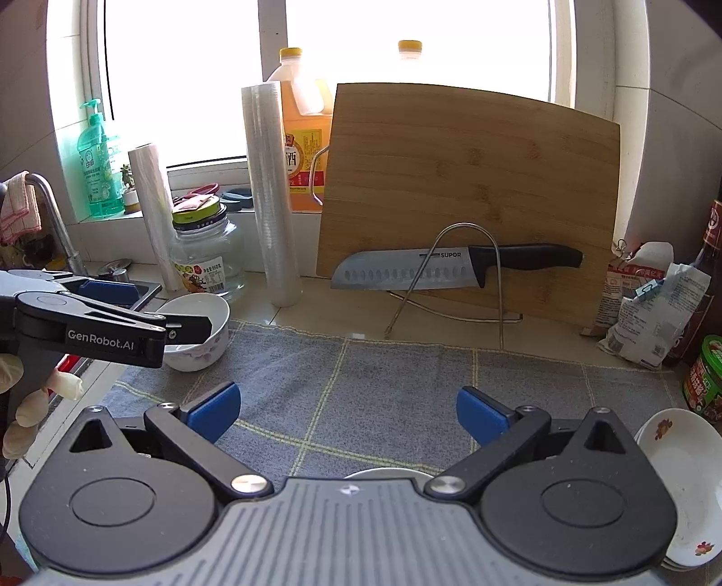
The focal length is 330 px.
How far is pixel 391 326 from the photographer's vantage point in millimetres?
402

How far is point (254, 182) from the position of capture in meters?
0.37

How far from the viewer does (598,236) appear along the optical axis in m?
0.29

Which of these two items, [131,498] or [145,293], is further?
[145,293]

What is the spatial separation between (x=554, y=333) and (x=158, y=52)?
2.942ft

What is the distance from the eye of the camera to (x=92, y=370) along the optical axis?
36.2 centimetres

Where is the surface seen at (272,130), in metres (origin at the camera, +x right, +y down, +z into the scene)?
(-0.085, -0.199, 0.330)

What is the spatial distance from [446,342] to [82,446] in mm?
374

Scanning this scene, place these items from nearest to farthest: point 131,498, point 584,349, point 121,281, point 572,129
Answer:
point 131,498, point 572,129, point 584,349, point 121,281

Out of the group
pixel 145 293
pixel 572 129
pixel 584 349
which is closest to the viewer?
pixel 572 129

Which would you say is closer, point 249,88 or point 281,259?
point 249,88

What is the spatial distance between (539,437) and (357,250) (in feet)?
1.11

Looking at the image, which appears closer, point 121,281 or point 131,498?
point 131,498

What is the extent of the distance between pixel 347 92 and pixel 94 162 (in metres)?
0.58

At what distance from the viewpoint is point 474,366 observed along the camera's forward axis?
354mm

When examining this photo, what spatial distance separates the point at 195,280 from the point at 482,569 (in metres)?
0.47

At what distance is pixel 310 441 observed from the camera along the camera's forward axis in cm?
29.0

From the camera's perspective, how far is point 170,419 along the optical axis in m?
0.08

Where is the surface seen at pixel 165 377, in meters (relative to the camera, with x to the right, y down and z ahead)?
(-0.218, 0.081, 0.352)

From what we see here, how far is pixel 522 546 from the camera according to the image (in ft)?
0.11

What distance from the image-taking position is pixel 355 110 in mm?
350

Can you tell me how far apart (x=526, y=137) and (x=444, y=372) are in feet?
0.91

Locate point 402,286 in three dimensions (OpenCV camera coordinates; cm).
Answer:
(6.1, -2.6, 38.4)
